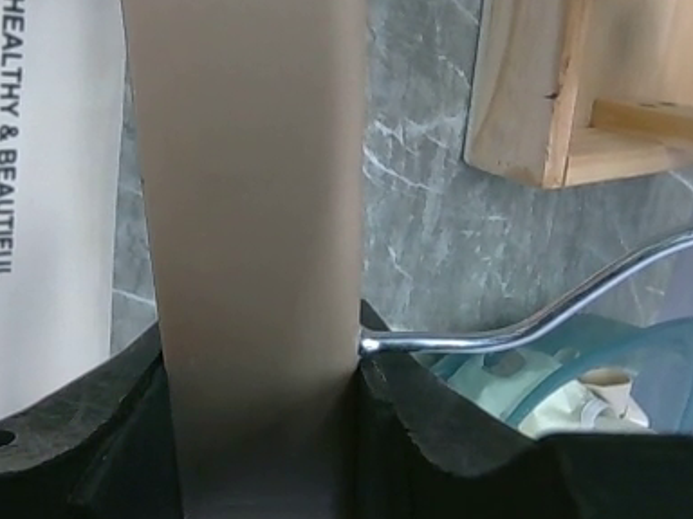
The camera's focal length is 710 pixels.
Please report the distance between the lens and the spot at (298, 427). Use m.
0.102
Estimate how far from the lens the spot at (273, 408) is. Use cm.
10.1
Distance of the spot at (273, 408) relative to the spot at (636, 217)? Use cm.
45.1
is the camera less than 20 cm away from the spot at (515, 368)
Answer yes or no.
no
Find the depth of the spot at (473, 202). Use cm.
39.4
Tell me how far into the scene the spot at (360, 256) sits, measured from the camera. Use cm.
9.6
